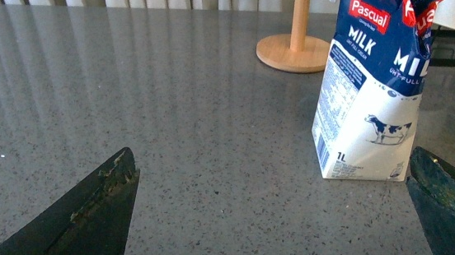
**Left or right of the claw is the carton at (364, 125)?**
Right.

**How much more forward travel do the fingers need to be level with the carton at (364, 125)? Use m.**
0.124 m.

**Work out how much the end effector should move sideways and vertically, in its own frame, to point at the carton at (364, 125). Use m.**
Right by 0.089 m / down by 0.084 m.

